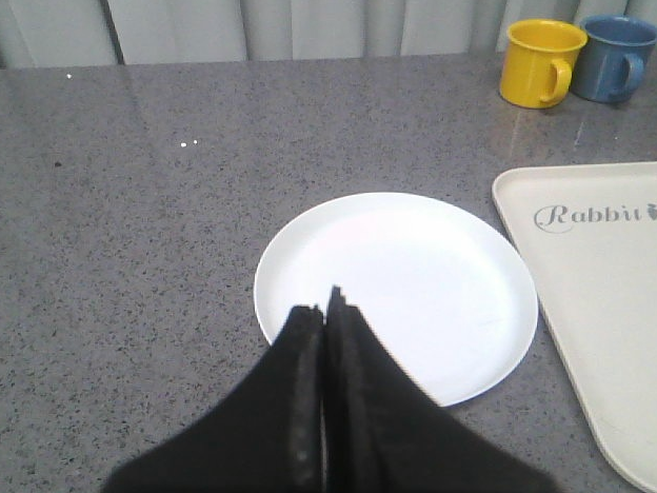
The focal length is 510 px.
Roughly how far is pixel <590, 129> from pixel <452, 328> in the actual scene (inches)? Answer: 12 inches.
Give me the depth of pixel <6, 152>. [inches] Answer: 20 inches.
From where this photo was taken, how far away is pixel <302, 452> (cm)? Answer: 7 centimeters.
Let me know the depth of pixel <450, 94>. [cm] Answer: 57 centimeters.
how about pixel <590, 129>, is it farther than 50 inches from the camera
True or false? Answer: False.
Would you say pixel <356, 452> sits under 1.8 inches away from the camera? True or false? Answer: False.
